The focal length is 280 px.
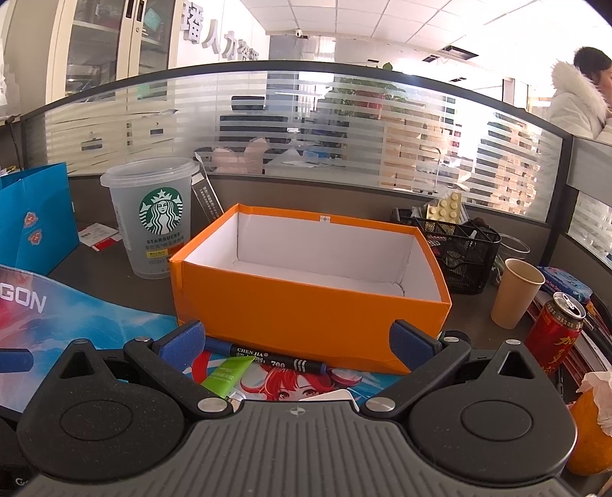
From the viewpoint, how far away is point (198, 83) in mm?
461

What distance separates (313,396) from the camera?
0.871ft

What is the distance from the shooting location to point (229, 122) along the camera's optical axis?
49.3 centimetres

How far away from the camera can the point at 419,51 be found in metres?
3.797

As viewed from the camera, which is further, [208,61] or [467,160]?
[208,61]

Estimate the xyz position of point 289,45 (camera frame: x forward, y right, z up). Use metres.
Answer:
(4.074, -0.097, 3.692)

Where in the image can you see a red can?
(559, 337)

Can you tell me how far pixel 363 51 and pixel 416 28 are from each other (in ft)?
4.360

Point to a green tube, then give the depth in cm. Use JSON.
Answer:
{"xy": [226, 377], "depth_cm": 25.6}

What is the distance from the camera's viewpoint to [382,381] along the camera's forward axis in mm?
283

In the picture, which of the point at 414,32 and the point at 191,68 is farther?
the point at 414,32

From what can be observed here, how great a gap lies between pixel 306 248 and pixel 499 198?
1.366ft

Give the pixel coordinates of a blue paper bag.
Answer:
(34, 218)

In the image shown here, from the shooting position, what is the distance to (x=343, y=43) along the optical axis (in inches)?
158.45

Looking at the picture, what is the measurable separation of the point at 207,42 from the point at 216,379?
2.975 meters

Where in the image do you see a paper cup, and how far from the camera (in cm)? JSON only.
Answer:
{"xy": [516, 293], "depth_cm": 33.0}

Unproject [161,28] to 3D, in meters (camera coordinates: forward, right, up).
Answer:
(0.997, -0.680, 1.154)

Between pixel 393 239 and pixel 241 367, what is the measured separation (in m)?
0.291

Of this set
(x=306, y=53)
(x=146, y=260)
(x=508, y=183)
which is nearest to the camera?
(x=146, y=260)

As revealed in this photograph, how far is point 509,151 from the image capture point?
0.427 m

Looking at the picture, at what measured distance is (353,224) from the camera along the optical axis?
42.9 centimetres

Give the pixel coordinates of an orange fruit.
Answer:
[589, 440]

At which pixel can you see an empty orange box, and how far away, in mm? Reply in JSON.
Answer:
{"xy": [306, 302], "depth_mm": 264}
